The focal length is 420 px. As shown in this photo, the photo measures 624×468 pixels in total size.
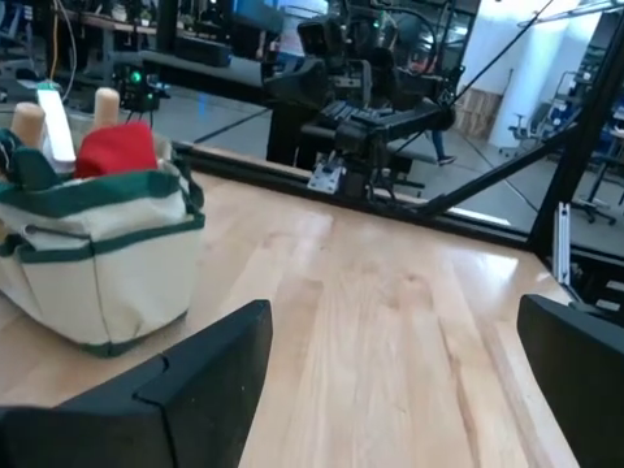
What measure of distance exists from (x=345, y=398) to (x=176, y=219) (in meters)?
0.19

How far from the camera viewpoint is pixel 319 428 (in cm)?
30.9

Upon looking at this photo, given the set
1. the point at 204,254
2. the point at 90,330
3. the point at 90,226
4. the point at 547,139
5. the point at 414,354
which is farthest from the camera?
the point at 547,139

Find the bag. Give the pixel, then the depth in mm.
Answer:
[70, 254], 280 mm

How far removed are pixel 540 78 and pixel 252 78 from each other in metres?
5.29

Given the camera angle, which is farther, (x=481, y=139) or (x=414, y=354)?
(x=481, y=139)

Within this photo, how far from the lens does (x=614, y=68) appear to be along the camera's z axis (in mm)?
618

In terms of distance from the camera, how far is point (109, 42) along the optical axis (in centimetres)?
476.2

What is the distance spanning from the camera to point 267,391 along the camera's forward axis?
33.5 cm

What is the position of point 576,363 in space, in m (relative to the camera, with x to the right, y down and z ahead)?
(0.052, 0.026, 0.078)

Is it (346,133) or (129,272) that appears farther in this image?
(346,133)

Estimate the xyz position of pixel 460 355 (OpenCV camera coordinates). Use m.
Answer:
(0.154, 0.126, 0.421)

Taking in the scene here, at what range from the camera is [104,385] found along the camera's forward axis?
0.07 metres

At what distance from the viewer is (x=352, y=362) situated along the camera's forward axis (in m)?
0.38

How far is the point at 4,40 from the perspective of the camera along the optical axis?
14.484 ft

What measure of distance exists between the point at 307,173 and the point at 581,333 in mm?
847

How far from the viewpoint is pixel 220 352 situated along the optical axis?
0.254 feet

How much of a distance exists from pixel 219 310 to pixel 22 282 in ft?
0.53
